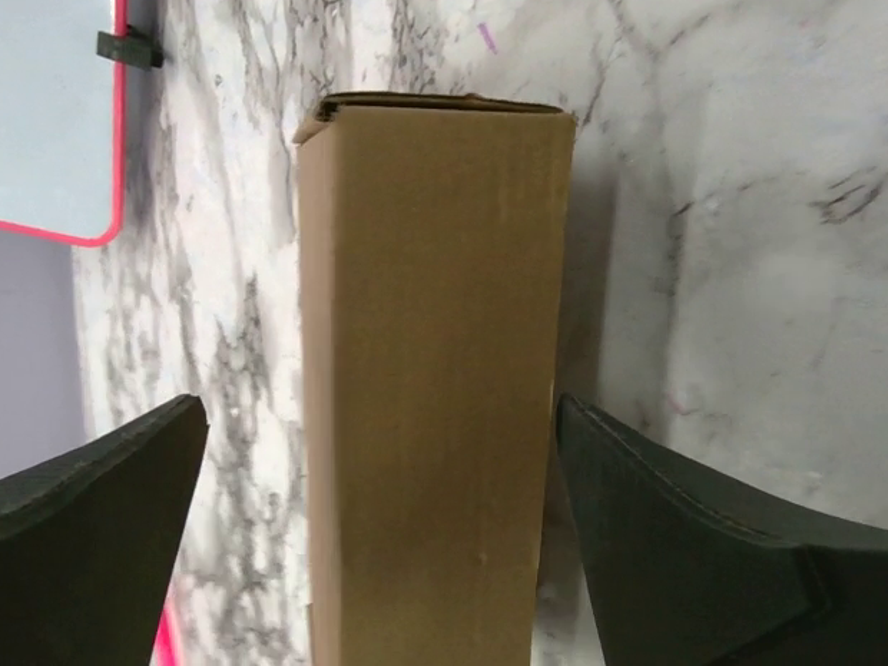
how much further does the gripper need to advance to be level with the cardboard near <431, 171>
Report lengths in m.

about 0.019 metres

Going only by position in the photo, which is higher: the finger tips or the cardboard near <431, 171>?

the cardboard near <431, 171>

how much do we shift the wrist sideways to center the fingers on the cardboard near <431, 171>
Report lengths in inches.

right by 0.5 inches

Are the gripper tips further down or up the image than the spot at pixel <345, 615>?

up

